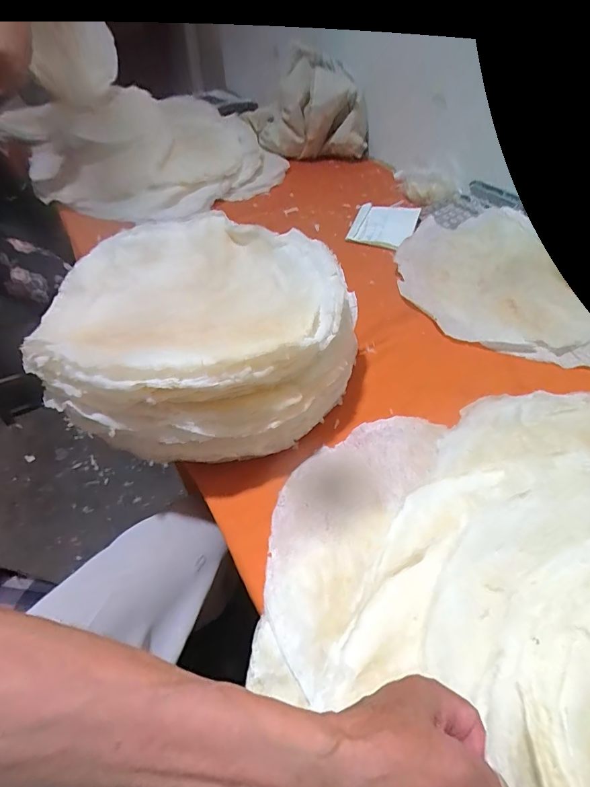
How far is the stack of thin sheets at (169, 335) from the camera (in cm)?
51.1
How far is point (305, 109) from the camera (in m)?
0.99
